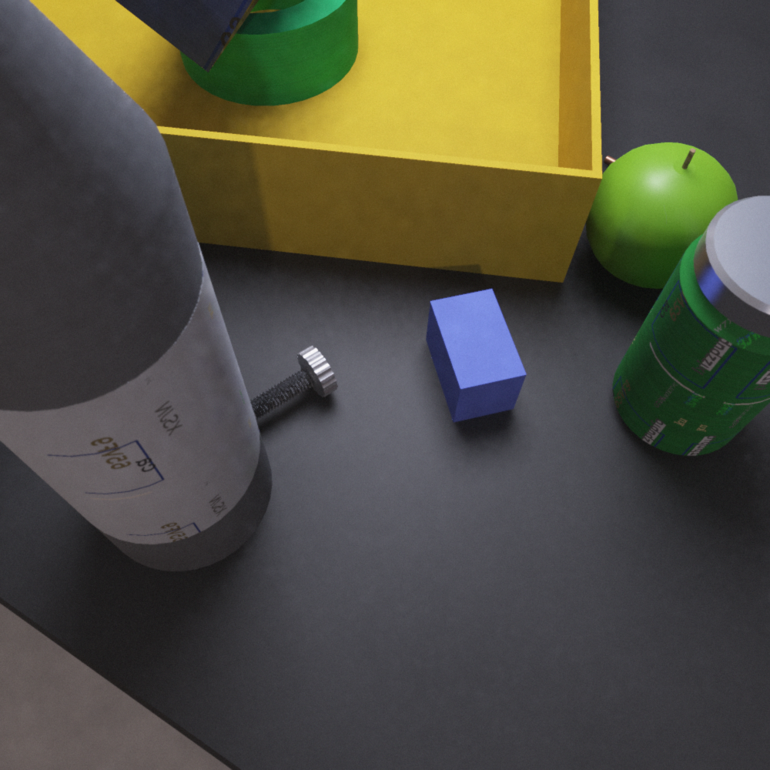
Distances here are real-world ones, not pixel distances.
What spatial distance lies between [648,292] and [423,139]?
15.9 centimetres

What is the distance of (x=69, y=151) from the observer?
0.447ft

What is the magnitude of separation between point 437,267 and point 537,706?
0.711 ft

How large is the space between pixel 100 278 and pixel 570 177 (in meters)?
0.231

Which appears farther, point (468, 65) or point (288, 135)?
point (468, 65)

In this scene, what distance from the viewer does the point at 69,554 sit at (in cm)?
30.7

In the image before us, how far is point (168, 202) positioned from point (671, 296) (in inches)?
7.65

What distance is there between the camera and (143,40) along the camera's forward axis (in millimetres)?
468

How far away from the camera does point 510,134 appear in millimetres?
430

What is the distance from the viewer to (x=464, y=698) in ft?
0.925

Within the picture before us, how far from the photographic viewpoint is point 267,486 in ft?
1.023

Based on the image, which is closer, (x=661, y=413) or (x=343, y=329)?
(x=661, y=413)

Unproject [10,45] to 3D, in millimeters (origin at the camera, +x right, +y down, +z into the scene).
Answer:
(-65, -59, 125)

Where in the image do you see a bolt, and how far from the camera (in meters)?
[298, 383], 0.332 meters

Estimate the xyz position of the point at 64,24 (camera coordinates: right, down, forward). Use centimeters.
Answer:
(-21.2, -23.9, 47.5)

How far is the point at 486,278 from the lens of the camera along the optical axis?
38.2 centimetres

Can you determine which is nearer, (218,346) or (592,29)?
(218,346)

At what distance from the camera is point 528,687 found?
0.284 metres
